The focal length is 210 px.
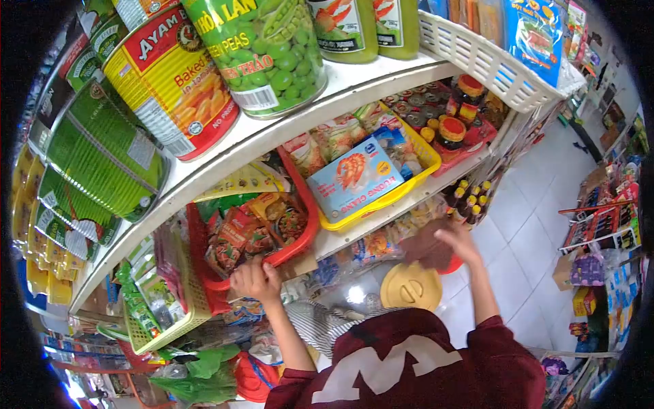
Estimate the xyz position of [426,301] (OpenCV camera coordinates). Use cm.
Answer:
(46.3, 48.7, 91.6)

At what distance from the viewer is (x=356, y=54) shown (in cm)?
15.6

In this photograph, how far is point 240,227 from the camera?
41.5 centimetres

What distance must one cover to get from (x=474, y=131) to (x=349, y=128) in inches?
14.05

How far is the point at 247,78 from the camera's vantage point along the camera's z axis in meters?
0.11

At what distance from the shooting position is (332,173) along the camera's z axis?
0.43 m

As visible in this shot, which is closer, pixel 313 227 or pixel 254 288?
pixel 254 288

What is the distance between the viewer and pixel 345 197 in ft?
1.38

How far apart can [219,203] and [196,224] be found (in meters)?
0.09

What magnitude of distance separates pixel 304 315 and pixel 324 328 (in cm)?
11.4

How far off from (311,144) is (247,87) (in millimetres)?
362

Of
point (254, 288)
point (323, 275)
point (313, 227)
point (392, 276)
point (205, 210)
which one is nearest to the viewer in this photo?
point (254, 288)

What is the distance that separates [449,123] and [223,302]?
0.67 metres

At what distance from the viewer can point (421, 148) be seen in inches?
18.03

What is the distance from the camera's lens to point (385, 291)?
94.3 cm

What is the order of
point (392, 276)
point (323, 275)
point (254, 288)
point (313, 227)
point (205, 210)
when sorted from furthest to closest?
point (392, 276), point (323, 275), point (205, 210), point (313, 227), point (254, 288)

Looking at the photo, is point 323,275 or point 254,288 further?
point 323,275

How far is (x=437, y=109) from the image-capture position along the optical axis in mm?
496

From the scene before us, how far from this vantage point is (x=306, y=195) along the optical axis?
415 millimetres

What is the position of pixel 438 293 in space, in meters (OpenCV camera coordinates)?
(0.535, 0.452, 0.925)

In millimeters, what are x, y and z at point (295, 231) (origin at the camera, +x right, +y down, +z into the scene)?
(-84, 55, 443)

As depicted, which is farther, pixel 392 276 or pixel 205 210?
pixel 392 276

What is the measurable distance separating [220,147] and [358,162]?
0.32 metres
